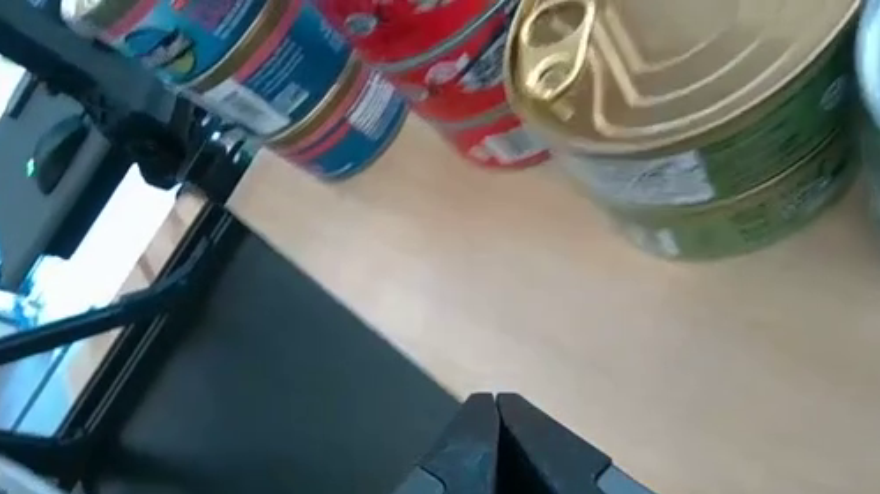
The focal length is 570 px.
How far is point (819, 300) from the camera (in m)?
0.156
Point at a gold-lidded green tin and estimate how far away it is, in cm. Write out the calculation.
Location: (701, 106)
Opposite edges: (512, 103), (849, 103)
Span in the image = 849 - 512 = 337 px
Real span ~ 7.8 cm
Distance = focal length * real span / span in the image = 570 * 7.8 / 337 = 13.2 cm
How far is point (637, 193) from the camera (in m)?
0.147
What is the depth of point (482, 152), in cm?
22.9
